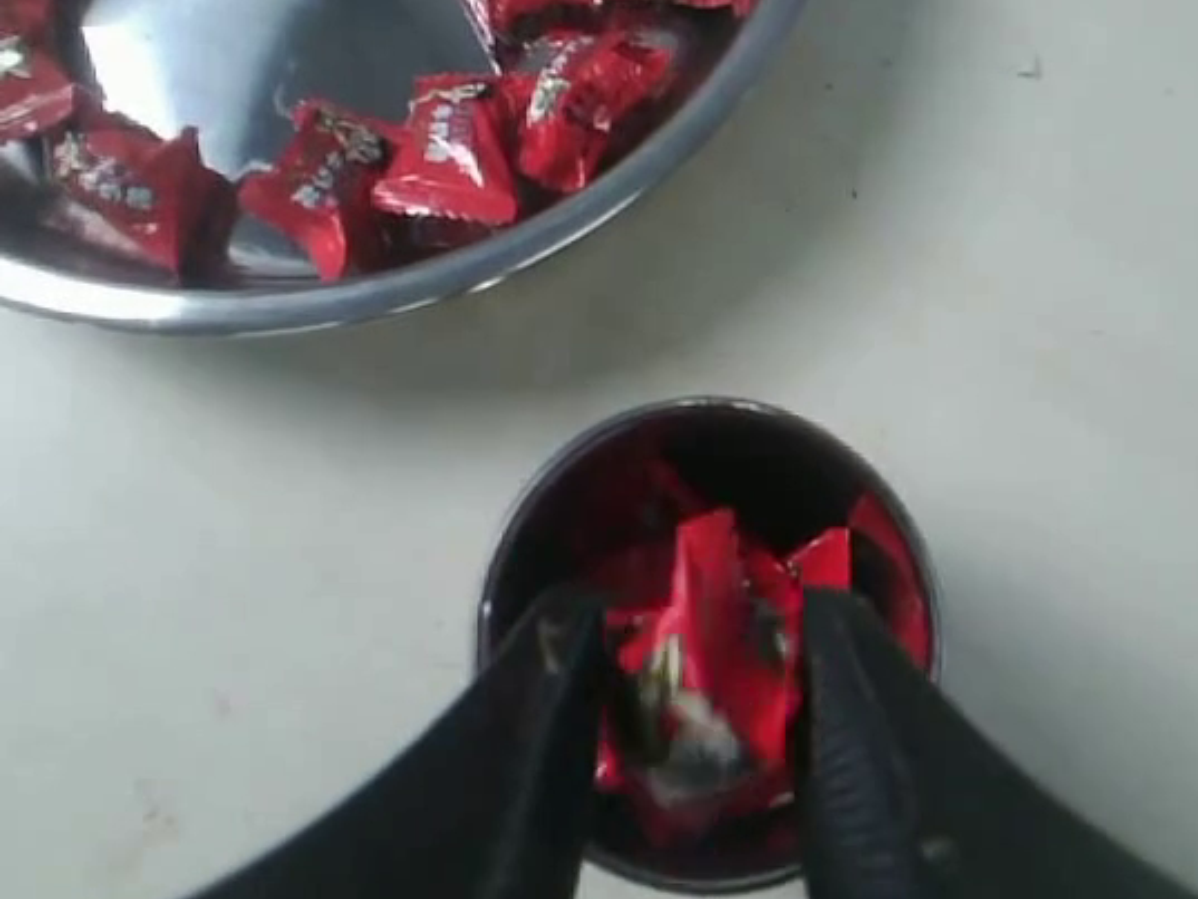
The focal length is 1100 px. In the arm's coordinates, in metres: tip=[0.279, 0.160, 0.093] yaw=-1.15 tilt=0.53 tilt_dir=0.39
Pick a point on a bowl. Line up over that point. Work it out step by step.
Bowl: pixel (755, 458)
Where the gripper would land: (686, 615)
Error right in the image ≈ 0.010 m
Error up in the image ≈ 0.026 m
Image right, in the arm's axes = (cos(yaw), sin(yaw)) = (cos(-1.15), sin(-1.15)) = (0.408, -0.913)
Image up, in the arm's axes = (-sin(yaw), cos(yaw)) = (0.913, 0.408)
Move = error right · image right + error up · image up = 0.010 · (0.408, -0.913) + 0.026 · (0.913, 0.408) = (0.028, 0.001) m
Goal = tip + move = (0.279, 0.160) + (0.028, 0.001) = (0.307, 0.161) m
Distance to move = √(0.028² + 0.001²) = 0.028 m
Lined up already (within 0.02 m)? 0.028 ≥ 0.02, so no
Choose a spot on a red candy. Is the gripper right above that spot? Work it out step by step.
Red candy: pixel (315, 195)
Where the gripper would land: (686, 615)
Error right in the image ≈ -0.072 m
Error up in the image ≈ 0.078 m
Image right, in the arm's axes = (cos(yaw), sin(yaw)) = (cos(-1.15), sin(-1.15)) = (0.408, -0.913)
Image up, in the arm's axes = (-sin(yaw), cos(yaw)) = (0.913, 0.408)
Move = error right · image right + error up · image up = -0.072 · (0.408, -0.913) + 0.078 · (0.913, 0.408) = (0.042, 0.098) m
Goal = tip + move = (0.279, 0.160) + (0.042, 0.098) = (0.321, 0.258) m
Distance to move = √(0.042² + 0.098²) = 0.107 m
Lined up (within 0.02 m)? 0.107 ≥ 0.02, so no
